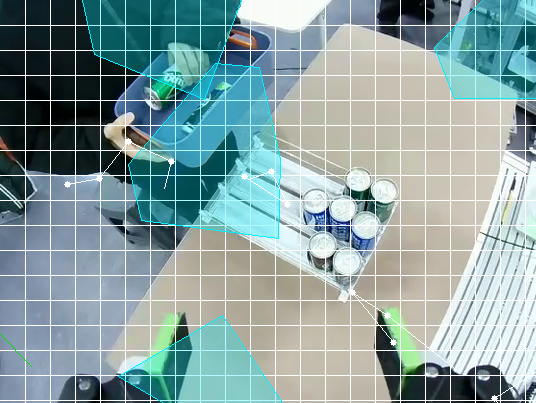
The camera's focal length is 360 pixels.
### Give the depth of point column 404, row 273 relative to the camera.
69.8 cm

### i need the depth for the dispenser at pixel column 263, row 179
84.2 cm

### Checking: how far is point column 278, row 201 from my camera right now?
81.0 cm

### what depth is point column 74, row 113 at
64.1 cm

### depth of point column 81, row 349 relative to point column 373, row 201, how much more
98.8 cm

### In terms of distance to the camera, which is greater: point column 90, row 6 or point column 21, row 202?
point column 21, row 202

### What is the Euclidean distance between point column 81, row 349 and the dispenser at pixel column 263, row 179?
153.6 cm

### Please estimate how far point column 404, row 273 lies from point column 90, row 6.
81.2 cm

